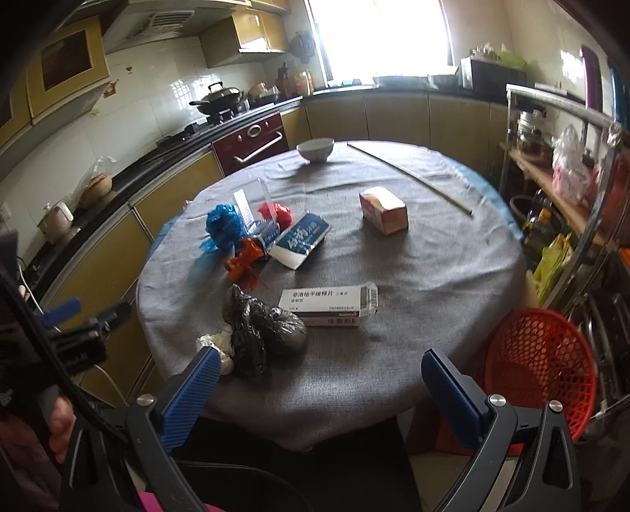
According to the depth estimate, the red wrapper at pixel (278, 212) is 41.2 centimeters from the camera.
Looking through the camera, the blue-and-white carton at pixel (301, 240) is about 34.9 centimeters away.
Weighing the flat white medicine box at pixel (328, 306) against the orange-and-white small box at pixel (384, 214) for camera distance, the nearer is the flat white medicine box.
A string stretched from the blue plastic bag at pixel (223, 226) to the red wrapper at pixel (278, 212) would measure 10.1 centimeters.
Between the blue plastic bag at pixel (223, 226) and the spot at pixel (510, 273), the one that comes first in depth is the spot at pixel (510, 273).
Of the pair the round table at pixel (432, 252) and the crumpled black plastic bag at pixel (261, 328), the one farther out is the round table.
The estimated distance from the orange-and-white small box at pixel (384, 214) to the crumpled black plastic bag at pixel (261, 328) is 24.2 centimeters.
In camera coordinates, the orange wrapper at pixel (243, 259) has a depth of 35.4 centimeters.
